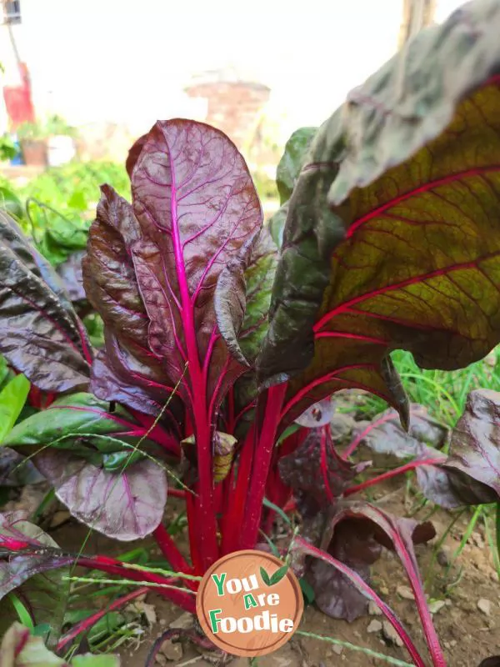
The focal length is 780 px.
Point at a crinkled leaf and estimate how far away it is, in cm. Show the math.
Position in the image: (189, 245)
Edges: (189, 122), (194, 423)
Apparent span = sqrt((194 - 189)^2 + (423 - 122)^2) = 301 px
Physical span: about 20.0 cm
Depth = focal length * physical span / apparent span = 780 * 20.0 / 301 = 51.8 cm
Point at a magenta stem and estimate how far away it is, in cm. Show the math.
Position in the image: (391, 474)
Edges: (343, 493), (442, 458)
Apparent span = sqrt((442 - 343)^2 + (493 - 458)^2) = 105 px
Physical span: about 8.8 cm
Depth = focal length * physical span / apparent span = 780 * 8.8 / 105 = 65.4 cm
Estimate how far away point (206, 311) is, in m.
0.526
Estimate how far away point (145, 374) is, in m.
0.529
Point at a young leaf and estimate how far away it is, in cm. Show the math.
Position in the image: (108, 493)
Edges: (35, 463), (162, 513)
Apparent span = sqrt((162 - 35)^2 + (513 - 463)^2) = 136 px
Physical span: about 8.7 cm
Depth = focal length * physical span / apparent span = 780 * 8.7 / 136 = 49.9 cm
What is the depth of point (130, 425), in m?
0.533
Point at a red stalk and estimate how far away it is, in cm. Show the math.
Position in the image: (261, 464)
Edges: (246, 548), (277, 384)
Apparent span = sqrt((277 - 246)^2 + (548 - 384)^2) = 167 px
Physical span: about 11.0 cm
Depth = focal length * physical span / apparent span = 780 * 11.0 / 167 = 51.4 cm
